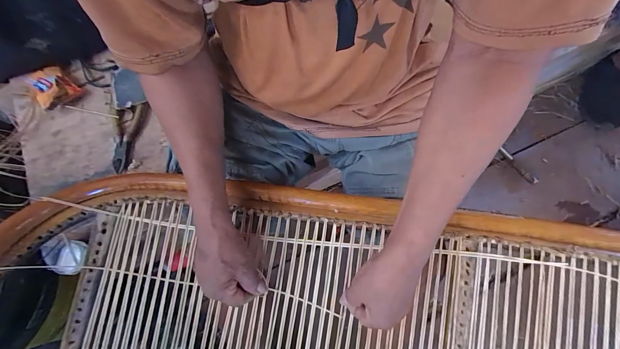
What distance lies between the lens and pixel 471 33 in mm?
239

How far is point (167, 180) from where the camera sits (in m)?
0.404

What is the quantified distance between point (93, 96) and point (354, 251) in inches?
22.81

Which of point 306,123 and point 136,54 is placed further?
point 306,123

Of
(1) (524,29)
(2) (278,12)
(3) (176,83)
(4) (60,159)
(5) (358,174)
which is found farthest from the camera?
(4) (60,159)

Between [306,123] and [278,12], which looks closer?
[278,12]

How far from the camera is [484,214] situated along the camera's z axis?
374 mm

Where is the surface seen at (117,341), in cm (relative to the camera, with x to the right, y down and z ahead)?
(-25.8, 22.3, 37.0)

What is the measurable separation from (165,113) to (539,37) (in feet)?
1.166

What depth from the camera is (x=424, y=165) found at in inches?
10.87

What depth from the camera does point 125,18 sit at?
10.36 inches

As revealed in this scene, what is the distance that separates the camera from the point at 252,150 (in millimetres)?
403

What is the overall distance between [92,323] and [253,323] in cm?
21.2

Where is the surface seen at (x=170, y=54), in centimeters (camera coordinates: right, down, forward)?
(-14.9, -12.8, 29.5)

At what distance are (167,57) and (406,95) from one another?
0.311m

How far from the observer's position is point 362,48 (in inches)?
11.50

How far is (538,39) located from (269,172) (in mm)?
333

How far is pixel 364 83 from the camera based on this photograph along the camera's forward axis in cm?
32.5

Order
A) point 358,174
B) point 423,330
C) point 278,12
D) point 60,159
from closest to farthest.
1. point 278,12
2. point 423,330
3. point 358,174
4. point 60,159

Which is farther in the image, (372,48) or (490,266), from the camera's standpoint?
(490,266)

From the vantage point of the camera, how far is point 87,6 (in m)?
0.247

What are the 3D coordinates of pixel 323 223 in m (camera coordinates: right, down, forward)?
(0.018, 0.068, 0.385)

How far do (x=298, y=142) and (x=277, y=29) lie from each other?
0.179m
